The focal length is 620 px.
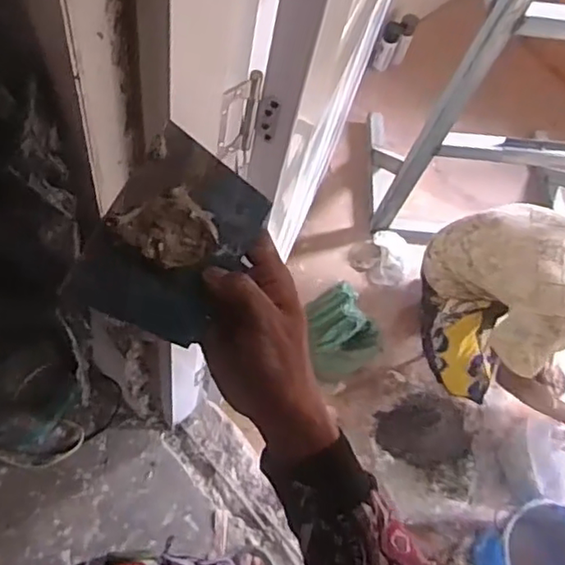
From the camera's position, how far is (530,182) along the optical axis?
229.1 centimetres

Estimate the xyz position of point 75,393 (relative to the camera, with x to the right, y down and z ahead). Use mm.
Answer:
(-494, 264, 1440)

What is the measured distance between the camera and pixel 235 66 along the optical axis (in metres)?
0.498

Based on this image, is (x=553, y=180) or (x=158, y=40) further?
(x=553, y=180)

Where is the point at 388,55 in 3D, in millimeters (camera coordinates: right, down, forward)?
(399, -870, 2363)

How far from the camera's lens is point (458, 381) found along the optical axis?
1764 millimetres

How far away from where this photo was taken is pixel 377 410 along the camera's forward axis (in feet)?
5.930

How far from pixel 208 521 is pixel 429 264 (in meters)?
0.931

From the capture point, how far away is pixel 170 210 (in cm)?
39.6

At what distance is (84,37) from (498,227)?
1.427m

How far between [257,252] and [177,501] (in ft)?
3.746

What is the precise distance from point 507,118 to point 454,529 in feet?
4.774

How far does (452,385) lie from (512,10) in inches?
38.59

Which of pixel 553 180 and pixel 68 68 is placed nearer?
pixel 68 68

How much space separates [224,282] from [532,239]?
1.296m

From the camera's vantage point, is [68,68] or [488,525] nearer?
[68,68]

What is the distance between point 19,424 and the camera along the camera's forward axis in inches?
55.54

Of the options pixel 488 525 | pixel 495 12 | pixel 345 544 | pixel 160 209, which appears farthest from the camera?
pixel 488 525

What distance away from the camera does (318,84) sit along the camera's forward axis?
136.0 cm

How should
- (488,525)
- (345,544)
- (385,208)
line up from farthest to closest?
(385,208) > (488,525) > (345,544)

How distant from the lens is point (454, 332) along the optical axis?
178.3 centimetres

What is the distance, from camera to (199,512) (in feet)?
4.697

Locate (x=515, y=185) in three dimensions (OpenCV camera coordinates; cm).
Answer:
(84.7, -36.1, 233.9)
